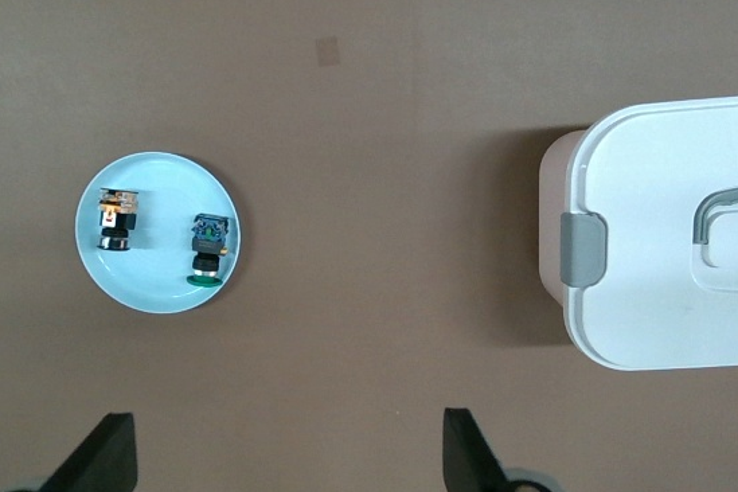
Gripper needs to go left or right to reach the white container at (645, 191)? It's right for the white container at (645, 191).
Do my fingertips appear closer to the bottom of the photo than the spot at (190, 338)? Yes.
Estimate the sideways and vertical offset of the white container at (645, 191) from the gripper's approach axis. It's 28.3 centimetres to the right and 6.5 centimetres up in the gripper's frame.
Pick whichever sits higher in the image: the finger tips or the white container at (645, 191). In the image, the white container at (645, 191) appears higher than the finger tips.
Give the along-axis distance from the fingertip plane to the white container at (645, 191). 28.5 centimetres more.
